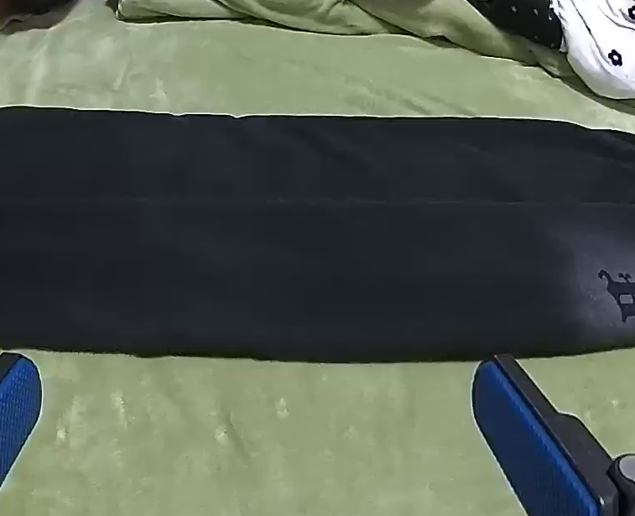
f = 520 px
(1) Measure how far the point at (32, 197) and the point at (356, 28) are from each other. In cm, please.
Solution: Roughly 57.1 centimetres.
(2) What is the direct line distance between the point at (429, 361) and the green bed cover seen at (267, 485)? In cm, please.
Solution: Roughly 14.9 centimetres.
(3) From the point at (241, 110), how far is the point at (618, 184)? In cm, please.
Solution: Roughly 46.2 centimetres.
(4) What's the additional depth of the point at (618, 184) compared with the green bed cover seen at (267, 485)? In cm, please.
Solution: Roughly 24.3 centimetres.
(5) is the point at (32, 197) behind the point at (577, 106) depth-wise
(yes/no)
Solution: No.
(6) What depth does the camera see the point at (356, 28) at? In cm, please.
Solution: Roughly 76.9 centimetres.
(7) The point at (429, 361) is how far from the camera? In cm, please.
Solution: Roughly 37.1 centimetres.
